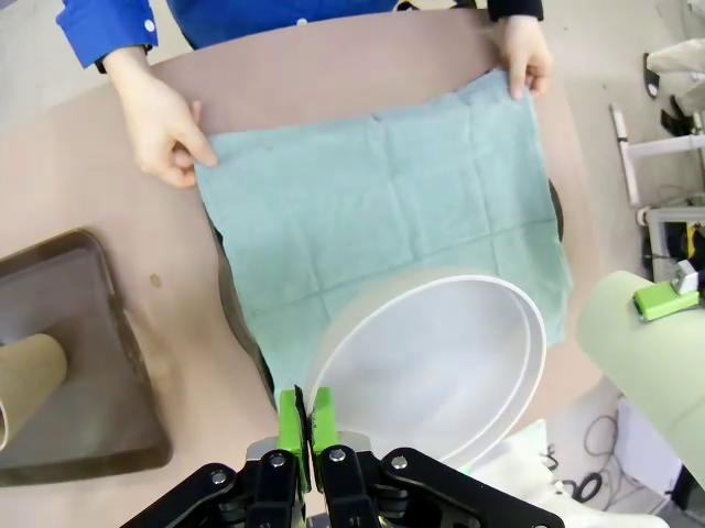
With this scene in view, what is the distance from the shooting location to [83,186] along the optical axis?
376 mm

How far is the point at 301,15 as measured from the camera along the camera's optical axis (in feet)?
1.355

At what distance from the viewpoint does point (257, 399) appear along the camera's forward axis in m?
0.440

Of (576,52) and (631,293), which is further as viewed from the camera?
(576,52)

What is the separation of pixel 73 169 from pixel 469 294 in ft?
1.428

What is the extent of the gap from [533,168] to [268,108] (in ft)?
1.076

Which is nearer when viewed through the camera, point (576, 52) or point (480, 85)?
point (480, 85)

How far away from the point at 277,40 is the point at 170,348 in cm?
37.1

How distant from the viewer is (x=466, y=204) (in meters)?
0.453

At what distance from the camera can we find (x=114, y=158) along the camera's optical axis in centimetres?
38.1

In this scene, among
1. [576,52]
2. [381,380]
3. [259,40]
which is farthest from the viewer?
[576,52]

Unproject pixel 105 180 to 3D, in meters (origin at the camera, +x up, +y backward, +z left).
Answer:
(0.102, -0.381, 0.264)

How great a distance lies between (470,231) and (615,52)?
1971mm

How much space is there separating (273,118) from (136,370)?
1.062 feet

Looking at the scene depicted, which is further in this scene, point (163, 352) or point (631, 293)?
point (163, 352)

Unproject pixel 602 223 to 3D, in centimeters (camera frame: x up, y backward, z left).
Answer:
(22.6, -157.3, -119.5)

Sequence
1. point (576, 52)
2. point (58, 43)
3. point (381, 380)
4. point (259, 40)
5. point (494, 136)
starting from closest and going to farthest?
point (381, 380), point (259, 40), point (494, 136), point (58, 43), point (576, 52)

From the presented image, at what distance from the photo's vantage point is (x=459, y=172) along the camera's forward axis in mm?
447

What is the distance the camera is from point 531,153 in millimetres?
448

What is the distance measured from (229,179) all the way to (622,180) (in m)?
1.930

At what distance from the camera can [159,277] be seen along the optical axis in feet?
1.329

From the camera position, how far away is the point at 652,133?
62.86 inches

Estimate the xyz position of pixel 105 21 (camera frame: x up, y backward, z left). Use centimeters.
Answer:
(22.2, -25.8, 21.0)
